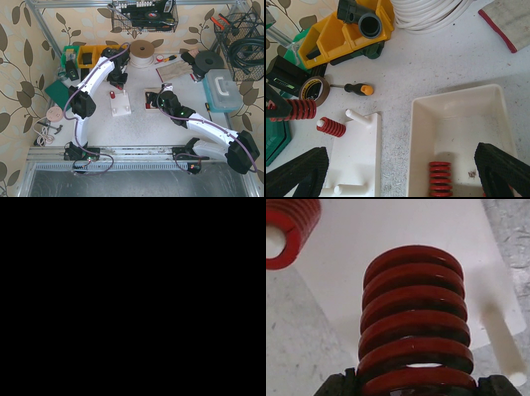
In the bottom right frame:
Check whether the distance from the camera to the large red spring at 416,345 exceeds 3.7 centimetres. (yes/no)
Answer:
Yes
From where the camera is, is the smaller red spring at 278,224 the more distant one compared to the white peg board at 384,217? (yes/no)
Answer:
No
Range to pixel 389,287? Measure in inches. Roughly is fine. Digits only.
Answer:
4
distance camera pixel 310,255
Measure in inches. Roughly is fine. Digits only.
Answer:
9
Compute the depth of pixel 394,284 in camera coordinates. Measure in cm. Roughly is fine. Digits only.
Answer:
10
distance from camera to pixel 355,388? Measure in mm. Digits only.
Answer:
90
